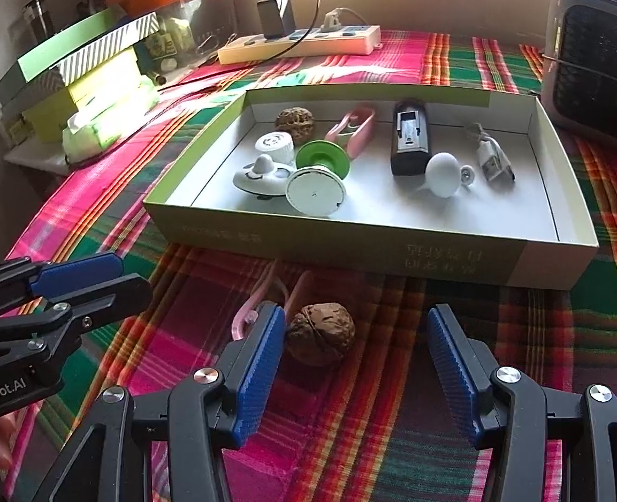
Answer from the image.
In the real scene, the dark fan heater @ <613, 67> and the spot at pixel <481, 136> are separated by 0.130 m, point to point.
Measured from the camera, the closer of the shallow cardboard box @ <356, 244> and the spot at pixel <154, 118> is the shallow cardboard box @ <356, 244>.
The actual distance between the spot at pixel <152, 99> and the shallow cardboard box @ <356, 244> is close to 0.400 m.
Between the dark fan heater @ <613, 67> and the spot at pixel <118, 153>, the one more in the foreground is the dark fan heater @ <613, 67>.
Looking through the camera, the spot at pixel <382, 187> is about 0.198 m away.
The segment joining the spot at pixel <154, 118> and the spot at pixel <133, 188> has a length of 0.148 m.
